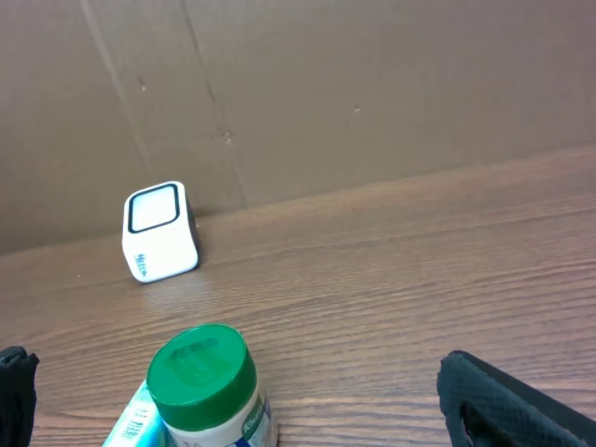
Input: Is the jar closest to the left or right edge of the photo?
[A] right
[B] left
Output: B
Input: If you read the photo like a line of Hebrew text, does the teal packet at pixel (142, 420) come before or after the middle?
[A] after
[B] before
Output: A
